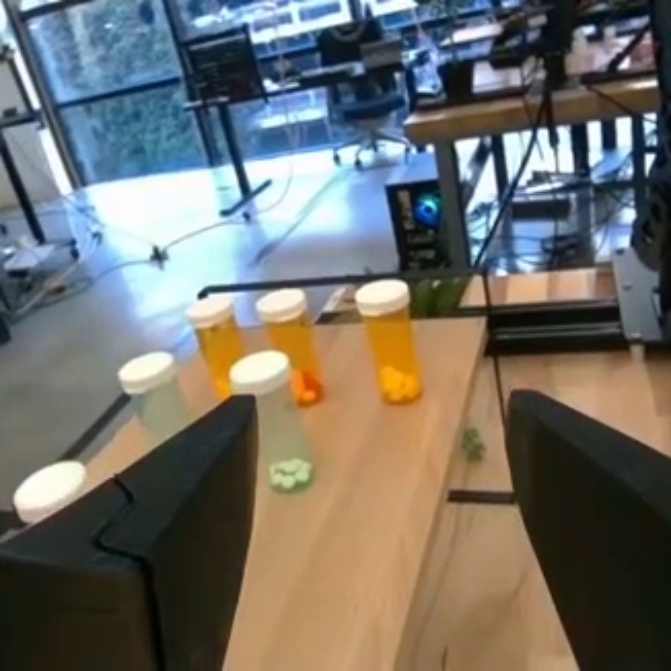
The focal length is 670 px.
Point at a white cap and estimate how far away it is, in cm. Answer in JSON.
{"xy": [383, 297], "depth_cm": 32.8}
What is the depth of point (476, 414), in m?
0.575
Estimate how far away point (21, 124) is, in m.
4.145
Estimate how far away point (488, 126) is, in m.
1.806
